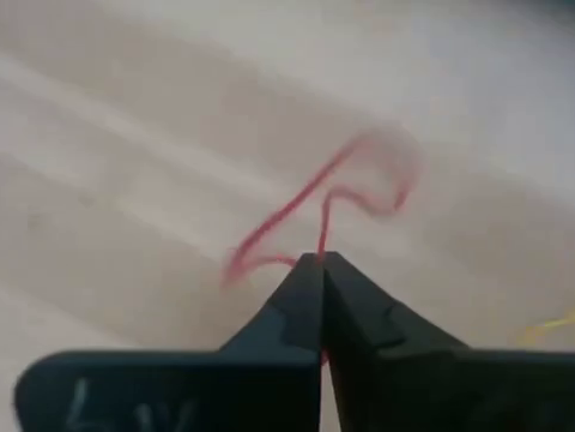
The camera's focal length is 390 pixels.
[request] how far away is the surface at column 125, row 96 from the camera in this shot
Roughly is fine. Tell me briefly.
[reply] Roughly 17 cm.
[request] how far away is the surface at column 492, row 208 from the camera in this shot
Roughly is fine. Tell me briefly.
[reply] Roughly 18 cm.
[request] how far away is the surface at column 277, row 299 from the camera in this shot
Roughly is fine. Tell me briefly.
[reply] Roughly 8 cm.
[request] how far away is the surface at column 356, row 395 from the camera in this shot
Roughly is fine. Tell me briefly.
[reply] Roughly 7 cm.
